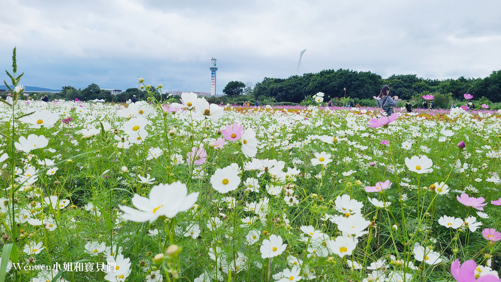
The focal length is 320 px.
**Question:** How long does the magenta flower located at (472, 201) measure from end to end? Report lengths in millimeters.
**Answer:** 67 millimetres end to end.

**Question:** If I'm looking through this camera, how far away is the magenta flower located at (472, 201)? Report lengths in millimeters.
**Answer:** 723 millimetres or so.

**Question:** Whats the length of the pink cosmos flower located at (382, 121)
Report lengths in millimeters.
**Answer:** Estimated 73 millimetres.

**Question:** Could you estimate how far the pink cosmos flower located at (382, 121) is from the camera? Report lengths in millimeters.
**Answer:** That's 685 millimetres.

